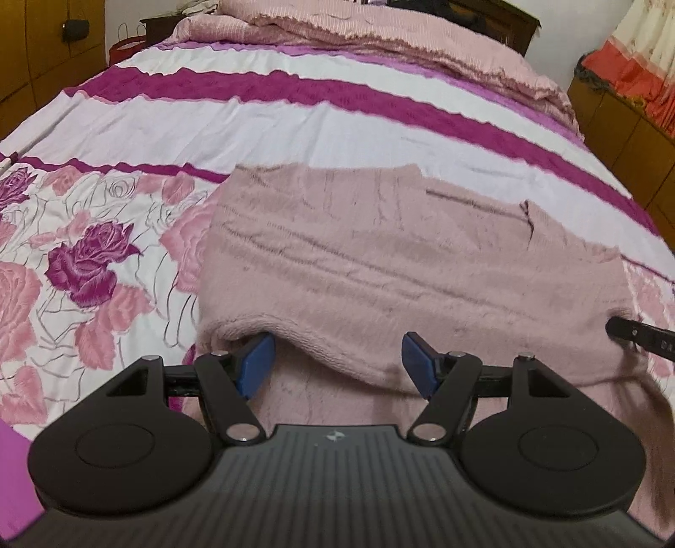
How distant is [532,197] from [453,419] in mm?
432

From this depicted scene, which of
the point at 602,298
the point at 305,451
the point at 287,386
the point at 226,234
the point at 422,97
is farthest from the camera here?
the point at 422,97

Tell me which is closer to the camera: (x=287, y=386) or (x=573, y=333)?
(x=287, y=386)

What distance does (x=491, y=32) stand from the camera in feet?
3.714

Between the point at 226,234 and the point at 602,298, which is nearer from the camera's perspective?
the point at 226,234

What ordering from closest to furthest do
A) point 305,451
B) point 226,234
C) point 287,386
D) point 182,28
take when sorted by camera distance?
point 305,451, point 287,386, point 226,234, point 182,28

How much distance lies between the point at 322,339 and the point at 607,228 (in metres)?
0.558

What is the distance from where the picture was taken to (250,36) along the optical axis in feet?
2.498

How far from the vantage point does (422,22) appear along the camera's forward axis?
1.050m

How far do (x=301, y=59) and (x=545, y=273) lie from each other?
735mm

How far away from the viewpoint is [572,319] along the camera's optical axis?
0.229 m

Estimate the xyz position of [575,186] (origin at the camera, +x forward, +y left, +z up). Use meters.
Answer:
(0.490, -0.485, 0.174)

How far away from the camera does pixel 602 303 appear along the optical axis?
0.252 metres

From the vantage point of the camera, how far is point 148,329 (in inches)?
6.61

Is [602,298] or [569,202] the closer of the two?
[602,298]

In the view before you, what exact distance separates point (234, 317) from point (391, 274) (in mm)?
112

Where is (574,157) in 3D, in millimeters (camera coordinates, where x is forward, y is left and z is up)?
(693, -702, 340)

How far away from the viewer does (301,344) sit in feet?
0.551

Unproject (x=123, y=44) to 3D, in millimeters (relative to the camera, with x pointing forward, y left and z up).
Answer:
(1210, 1326, 1402)

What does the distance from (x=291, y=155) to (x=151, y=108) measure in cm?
26.1

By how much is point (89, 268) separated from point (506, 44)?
91.90 inches

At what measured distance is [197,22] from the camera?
0.715m

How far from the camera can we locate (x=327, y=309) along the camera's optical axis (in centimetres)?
19.2
